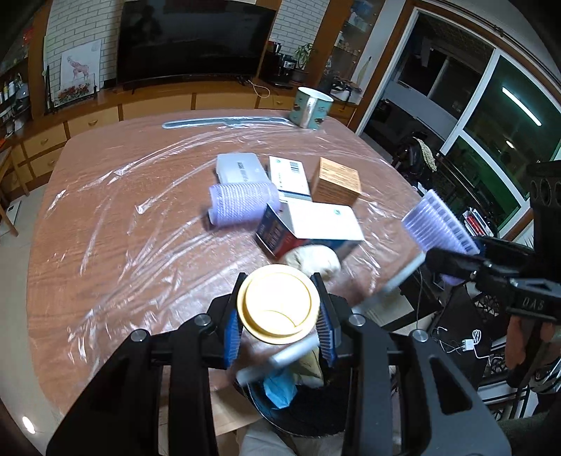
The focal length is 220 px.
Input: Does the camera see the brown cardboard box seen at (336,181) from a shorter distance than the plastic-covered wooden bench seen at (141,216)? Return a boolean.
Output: false
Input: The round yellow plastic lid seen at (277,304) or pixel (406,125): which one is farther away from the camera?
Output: Pixel (406,125) is more distant.
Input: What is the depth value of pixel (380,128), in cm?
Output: I'd estimate 276.6 centimeters.
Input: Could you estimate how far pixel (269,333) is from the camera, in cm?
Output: 8.0 centimeters from the camera.
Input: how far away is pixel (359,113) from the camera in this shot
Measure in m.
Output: Close to 2.424 meters.
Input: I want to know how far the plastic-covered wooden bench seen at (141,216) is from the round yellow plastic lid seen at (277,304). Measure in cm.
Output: 19.5 centimeters
